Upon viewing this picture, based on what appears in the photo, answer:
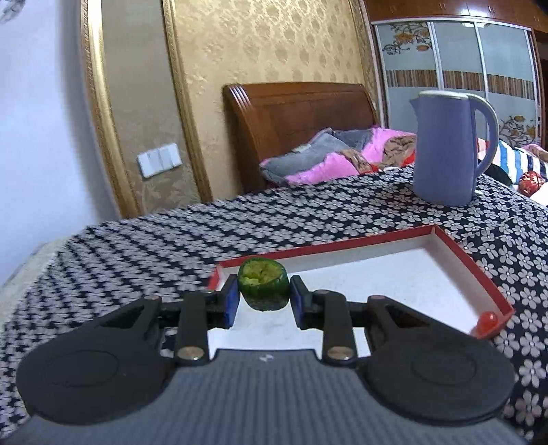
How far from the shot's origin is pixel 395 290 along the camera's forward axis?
0.873ft

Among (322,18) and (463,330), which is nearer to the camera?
(463,330)

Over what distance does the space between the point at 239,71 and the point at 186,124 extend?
0.469 m

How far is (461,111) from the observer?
0.349 m

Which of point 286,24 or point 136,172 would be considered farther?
point 286,24

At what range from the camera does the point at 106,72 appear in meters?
0.670

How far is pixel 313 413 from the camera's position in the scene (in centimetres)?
4.2

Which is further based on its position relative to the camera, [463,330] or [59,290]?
[59,290]

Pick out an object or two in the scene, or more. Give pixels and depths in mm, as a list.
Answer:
- cut-topped green fruit (262, 289): 124 mm

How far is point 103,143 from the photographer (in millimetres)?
723

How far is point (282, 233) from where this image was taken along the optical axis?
1.437 feet

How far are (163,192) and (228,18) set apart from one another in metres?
0.973

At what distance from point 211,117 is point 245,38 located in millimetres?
539

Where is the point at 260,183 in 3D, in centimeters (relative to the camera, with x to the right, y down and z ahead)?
(-2.7, -16.3, 121.0)

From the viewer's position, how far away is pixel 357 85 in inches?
81.66

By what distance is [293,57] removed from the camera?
1443 millimetres

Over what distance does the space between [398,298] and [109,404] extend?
292 millimetres

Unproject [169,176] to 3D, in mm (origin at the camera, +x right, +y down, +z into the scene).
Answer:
(-382, -164, 952)
